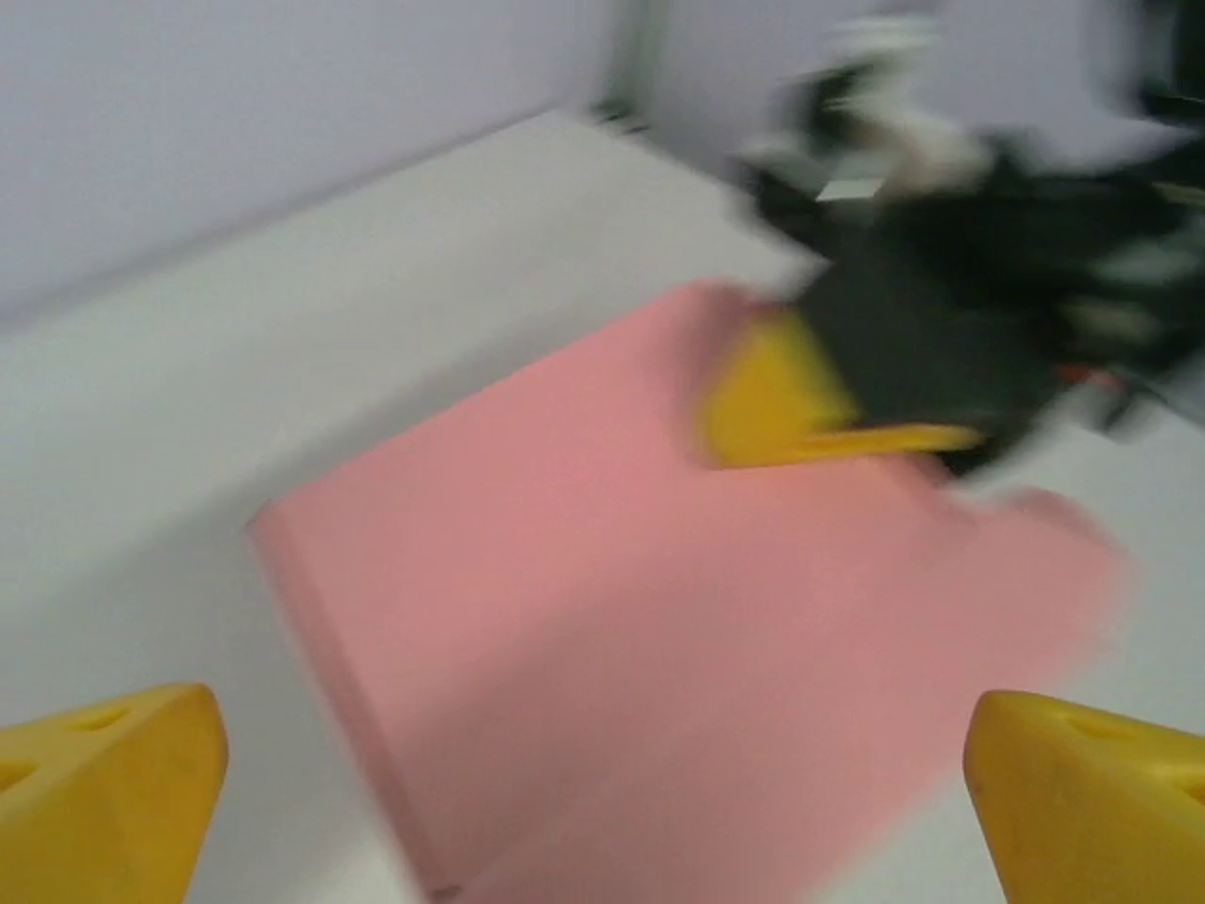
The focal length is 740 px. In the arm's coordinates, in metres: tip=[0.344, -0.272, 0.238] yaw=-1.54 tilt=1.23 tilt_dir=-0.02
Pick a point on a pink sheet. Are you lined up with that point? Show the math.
Pink sheet: pixel (629, 673)
Going straight down, the gripper lands at: (561, 881)
Offset right in the image ≈ 0.014 m
Offset up in the image ≈ 0.043 m
Image right, in the arm's axes = (cos(yaw), sin(yaw)) = (cos(-1.54), sin(-1.54)) = (0.031, -1.000)
Image up, in the arm's axes = (-sin(yaw), cos(yaw)) = (1.000, 0.031)
Move = offset right * image right + offset up * image up = 0.014 * (0.031, -1.000) + 0.043 * (1.000, 0.031) = (0.043, -0.013) m
Target = tip + move = (0.344, -0.272) + (0.043, -0.013) = (0.387, -0.285) m
Length of the move = sqrt(0.043^2 + (-0.013)^2) = 0.045 m
Lined up (within 0.02 m)? 0.045 >= 0.02, so no
